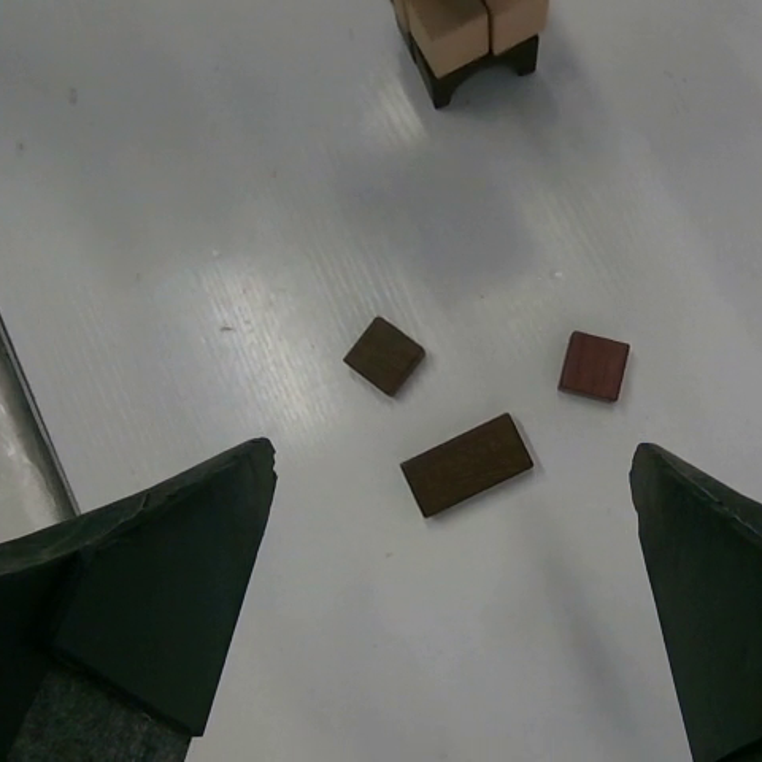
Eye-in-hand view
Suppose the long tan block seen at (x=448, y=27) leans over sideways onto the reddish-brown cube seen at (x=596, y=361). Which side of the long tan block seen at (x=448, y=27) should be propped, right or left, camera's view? right
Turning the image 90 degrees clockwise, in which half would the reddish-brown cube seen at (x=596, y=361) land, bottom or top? bottom
